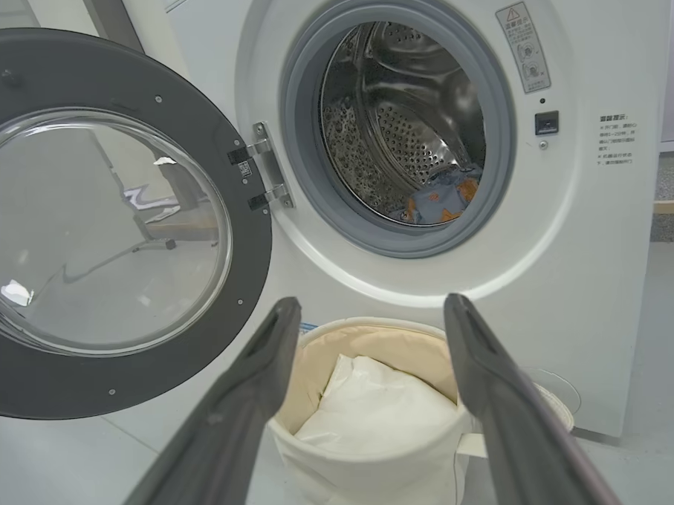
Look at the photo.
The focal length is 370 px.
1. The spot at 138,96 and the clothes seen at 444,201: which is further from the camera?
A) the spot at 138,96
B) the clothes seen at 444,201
B
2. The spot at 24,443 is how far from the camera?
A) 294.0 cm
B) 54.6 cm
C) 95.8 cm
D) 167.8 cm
C
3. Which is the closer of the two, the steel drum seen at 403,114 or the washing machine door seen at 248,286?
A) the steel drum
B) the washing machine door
B
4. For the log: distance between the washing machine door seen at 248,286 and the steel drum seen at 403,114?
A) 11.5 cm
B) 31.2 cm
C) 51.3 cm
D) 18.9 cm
C
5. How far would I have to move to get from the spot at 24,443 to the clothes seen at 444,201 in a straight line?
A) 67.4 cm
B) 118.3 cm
B
